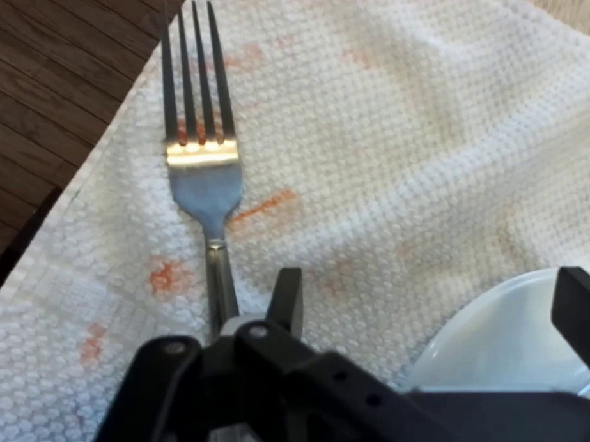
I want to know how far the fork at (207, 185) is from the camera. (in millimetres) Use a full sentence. Relative to the camera, the fork at (207, 185) sits at a depth of 185 mm.
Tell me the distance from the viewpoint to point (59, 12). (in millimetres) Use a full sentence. Point (59, 12) is at a depth of 1135 mm.
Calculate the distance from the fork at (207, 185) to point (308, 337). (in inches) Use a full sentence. Measured in 3D, the distance from the fork at (207, 185) to point (308, 337) is 2.8 in.
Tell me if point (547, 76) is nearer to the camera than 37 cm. Yes
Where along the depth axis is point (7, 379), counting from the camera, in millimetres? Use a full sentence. The distance from the camera to point (7, 379) is 172 mm.
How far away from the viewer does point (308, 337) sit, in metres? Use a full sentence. The camera sees point (308, 337) at a depth of 0.186 m.
